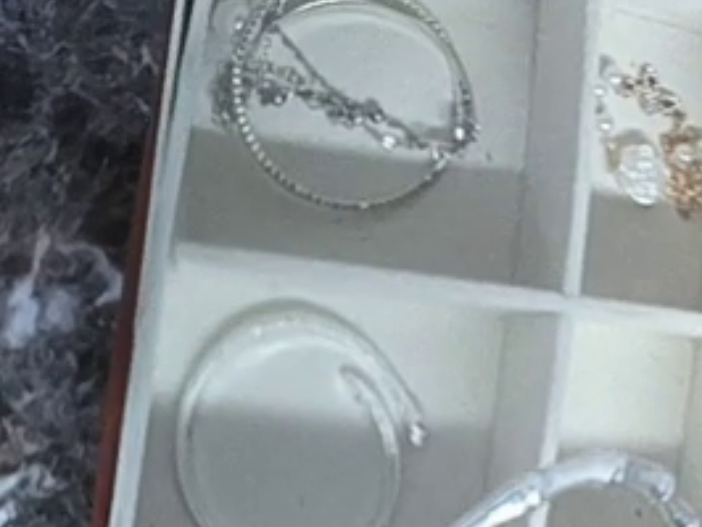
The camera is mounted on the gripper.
Check whether the distance from the camera to the spot at pixel (1,470) exceeds 5 in. Answer in JSON.
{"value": true}
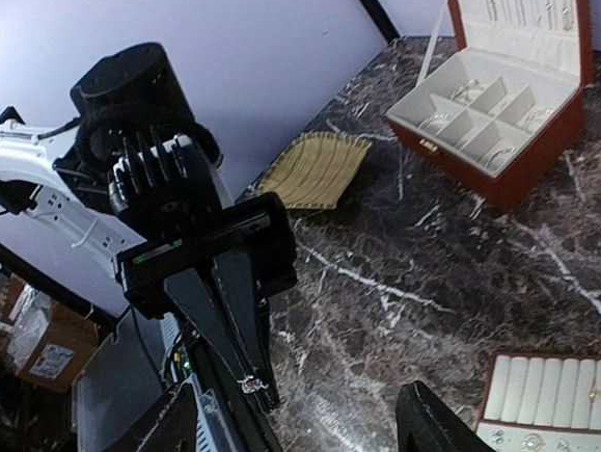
Check whether the distance from the camera to the spot at pixel (506,144) exceeds 9.3 in. Answer in JSON.
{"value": true}
